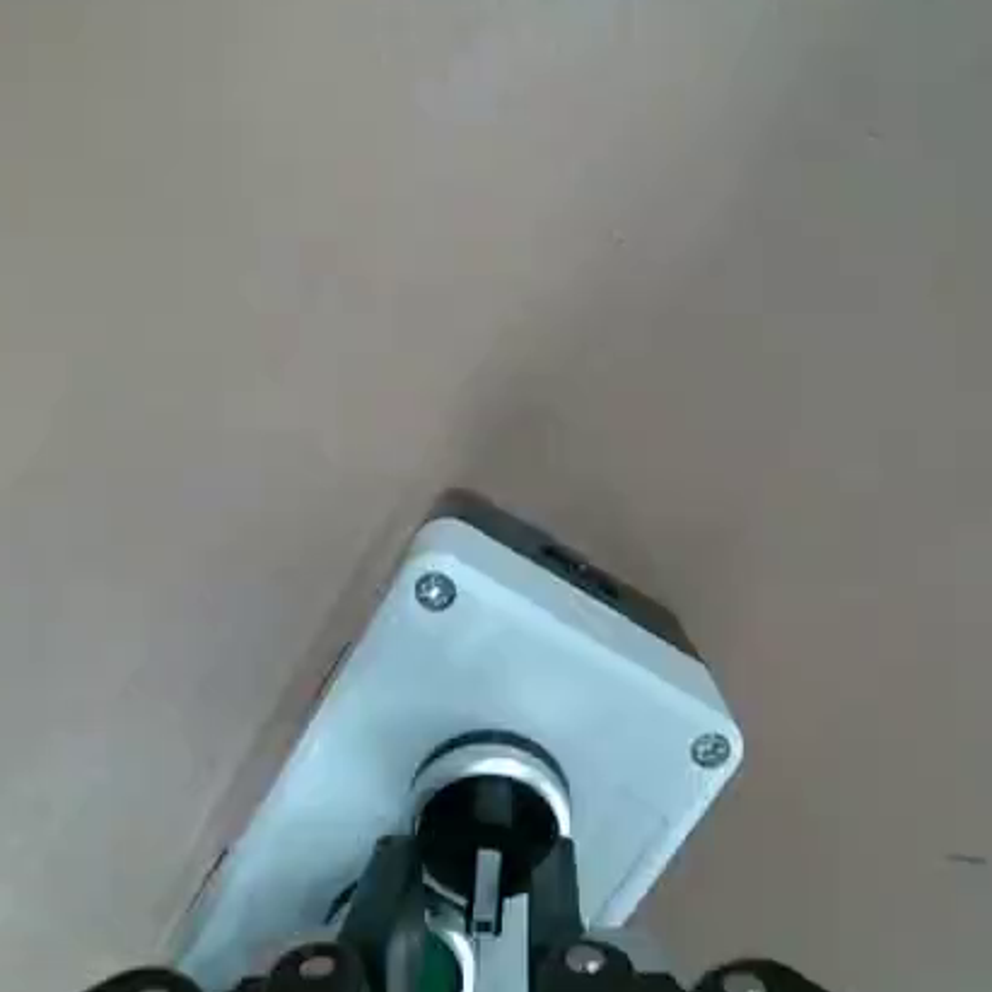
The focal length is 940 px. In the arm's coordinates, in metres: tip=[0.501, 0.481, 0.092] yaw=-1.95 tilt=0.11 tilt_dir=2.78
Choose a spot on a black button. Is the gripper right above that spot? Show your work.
Black button: pixel (476, 790)
Spot straight below the gripper: (483, 876)
Offset right in the picture ≈ -0.001 m
Offset up in the picture ≈ 0.014 m
Picture right, in the arm's axes = (cos(yaw), sin(yaw)) = (cos(-1.95), sin(-1.95)) = (-0.370, -0.929)
Picture up, in the arm's axes = (-sin(yaw), cos(yaw)) = (0.929, -0.370)
Move = offset right × picture right + offset up × picture up = -0.001 × (-0.370, -0.929) + 0.014 × (0.929, -0.370) = (0.013, -0.004) m
Goal = tip + move = (0.501, 0.481) + (0.013, -0.004) = (0.514, 0.477) m
Length of the move = √(0.013² + (-0.004)²) = 0.014 m
Lined up (within 0.02 m)? 0.014 < 0.02, so yes
